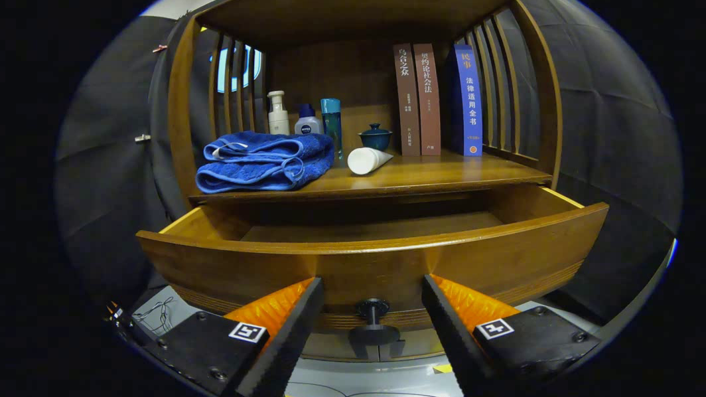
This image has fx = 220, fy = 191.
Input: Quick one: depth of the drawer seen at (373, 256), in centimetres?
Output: 12.9 centimetres
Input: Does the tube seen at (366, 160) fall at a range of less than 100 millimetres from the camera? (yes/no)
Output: no
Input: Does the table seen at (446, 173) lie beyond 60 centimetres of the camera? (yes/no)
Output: no
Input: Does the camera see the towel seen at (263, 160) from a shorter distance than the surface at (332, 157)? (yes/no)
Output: yes
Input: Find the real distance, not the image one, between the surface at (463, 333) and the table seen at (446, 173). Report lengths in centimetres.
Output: 23.8 centimetres
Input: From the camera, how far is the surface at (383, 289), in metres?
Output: 0.139 metres
